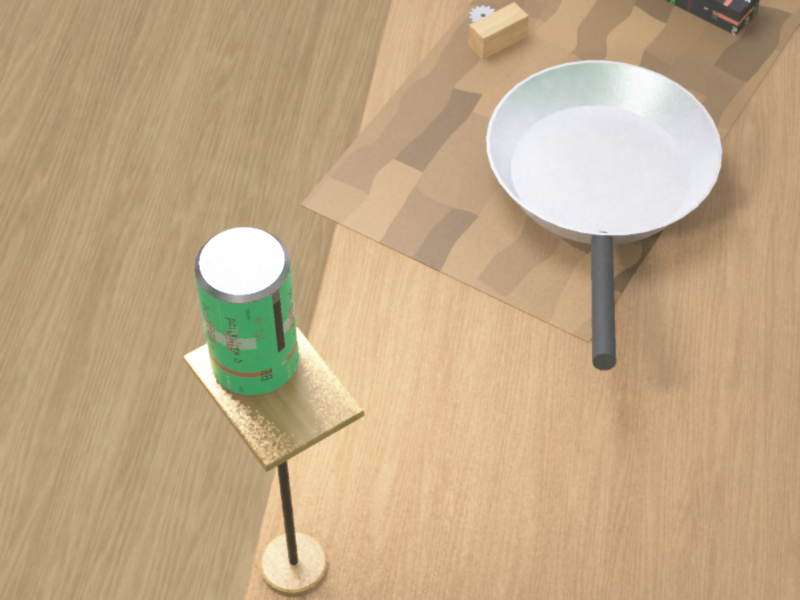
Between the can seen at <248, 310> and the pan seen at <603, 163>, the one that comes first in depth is the can.
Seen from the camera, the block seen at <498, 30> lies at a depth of 1.79 m.
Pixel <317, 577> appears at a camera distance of 1.42 m.
